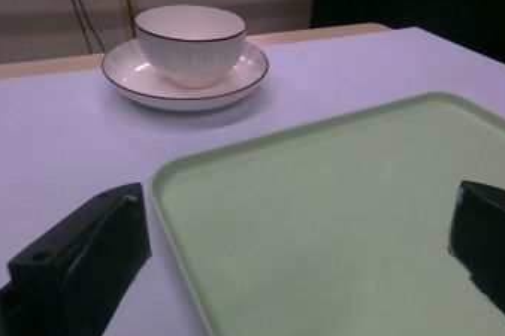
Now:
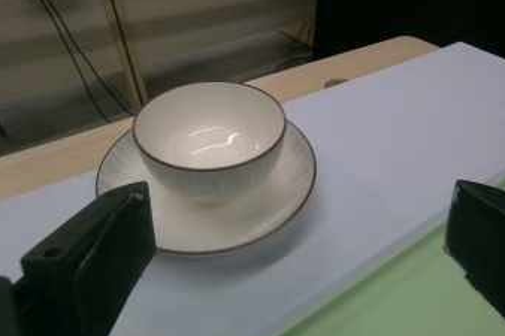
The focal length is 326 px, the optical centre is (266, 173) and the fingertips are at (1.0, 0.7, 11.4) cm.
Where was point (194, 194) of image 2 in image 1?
[174, 67]
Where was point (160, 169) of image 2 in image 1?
[151, 41]
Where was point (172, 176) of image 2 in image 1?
[158, 46]
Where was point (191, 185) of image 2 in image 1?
[171, 54]
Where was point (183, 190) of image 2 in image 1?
[165, 61]
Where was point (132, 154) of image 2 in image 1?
[130, 56]
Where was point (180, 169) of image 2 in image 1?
[165, 38]
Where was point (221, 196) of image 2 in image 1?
[193, 71]
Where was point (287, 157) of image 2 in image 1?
[245, 59]
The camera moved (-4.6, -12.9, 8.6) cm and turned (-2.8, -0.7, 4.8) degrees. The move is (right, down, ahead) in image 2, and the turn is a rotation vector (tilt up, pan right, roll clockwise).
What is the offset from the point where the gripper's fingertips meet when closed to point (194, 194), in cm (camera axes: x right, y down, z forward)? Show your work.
Match in image 1: (174, 67)
Lens distortion: small
Without the rotation = (174, 67) rotated by (2.8, 0.7, -4.8) degrees = (167, 58)
Shift in y = 58 - 194 = -136 px
Pixels from centre = 58 - 173 = -115 px
Depth = (focal length * move down - pixels from centre * move ahead) / shift = (326 * (-12.9) - (-115) * 8.6) / (-136) = (-4205.4 - (-989)) / (-136) = -3216.4 / (-136) = 23.7 cm
Right of the camera = (x - centre x) * depth / focal length = (194 - 266) * 23.7 / 326 = -5.2 cm
Down from the camera = (y - centre y) * depth / focal length = (194 - 173) * 23.7 / 326 = 1.5 cm
Offset = (right, down, depth) - fingertips = (-5.2, 1.5, 23.7) - (1.0, 0.7, 11.4) = (-6.2, 0.8, 12.3) cm
Between the fingers? no
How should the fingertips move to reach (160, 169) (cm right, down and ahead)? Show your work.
Match in image 1: (151, 41)
Lens distortion: small
Without the rotation = (151, 41) rotated by (2.8, 0.7, -4.8) degrees = (142, 33)
Shift in y = 33 - 169 = -136 px
Pixels from centre = 33 - 173 = -140 px
Depth = (focal length * move down - pixels from centre * move ahead) / shift = (326 * (-12.9) - (-140) * 8.6) / (-136) = (-4205.4 - (-1204)) / (-136) = -3001.4 / (-136) = 22.1 cm
Right of the camera = (x - centre x) * depth / focal length = (160 - 266) * 22.1 / 326 = -7.2 cm
Down from the camera = (y - centre y) * depth / focal length = (169 - 173) * 22.1 / 326 = -0.3 cm
Offset = (right, down, depth) - fingertips = (-7.2, -0.3, 22.1) - (1.0, 0.7, 11.4) = (-8.2, -1.0, 10.7) cm
Between the fingers? no
